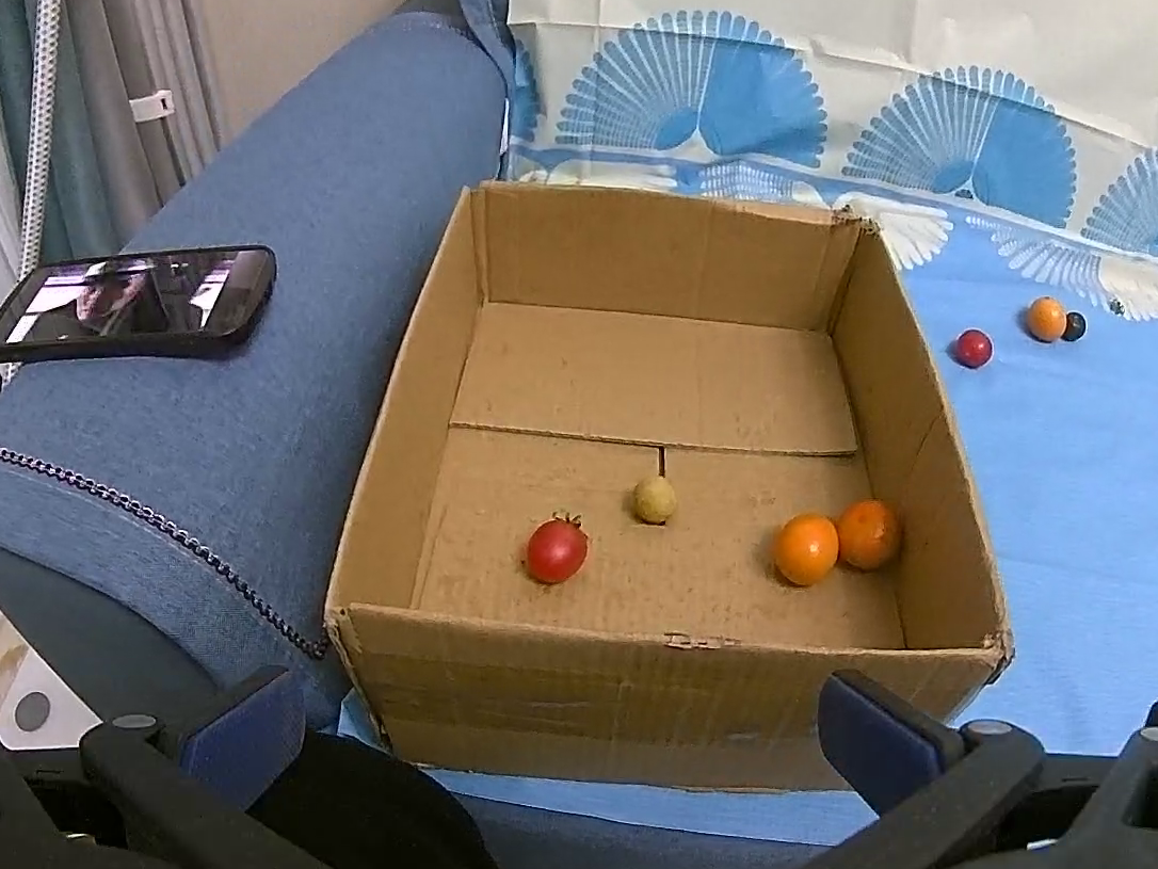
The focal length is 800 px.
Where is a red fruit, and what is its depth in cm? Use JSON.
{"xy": [556, 550], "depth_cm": 41.6}
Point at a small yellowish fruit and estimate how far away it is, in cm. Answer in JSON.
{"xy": [655, 499], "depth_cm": 45.0}
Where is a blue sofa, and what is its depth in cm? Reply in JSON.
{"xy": [193, 369], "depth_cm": 35.0}
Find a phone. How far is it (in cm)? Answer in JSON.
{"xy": [134, 302], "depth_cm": 35.7}
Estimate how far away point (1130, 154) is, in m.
0.659
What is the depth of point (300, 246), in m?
0.430
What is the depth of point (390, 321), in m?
0.466
